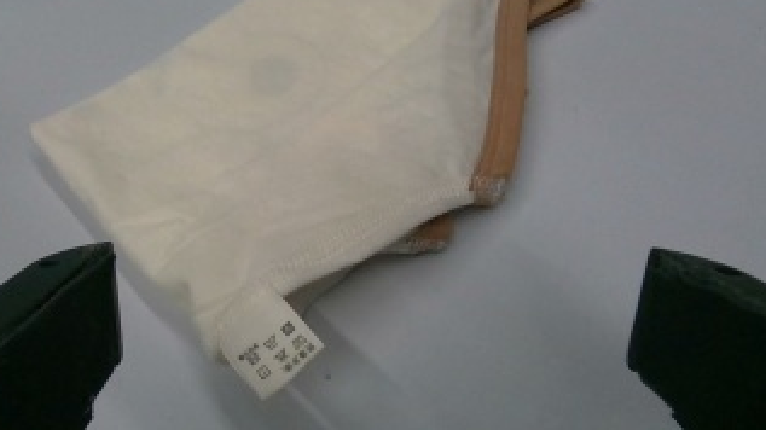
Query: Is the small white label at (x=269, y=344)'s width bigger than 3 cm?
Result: nope
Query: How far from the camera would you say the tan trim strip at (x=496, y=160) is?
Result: about 169 mm
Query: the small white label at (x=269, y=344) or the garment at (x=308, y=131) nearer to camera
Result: the small white label
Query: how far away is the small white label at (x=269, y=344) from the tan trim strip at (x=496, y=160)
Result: about 95 mm
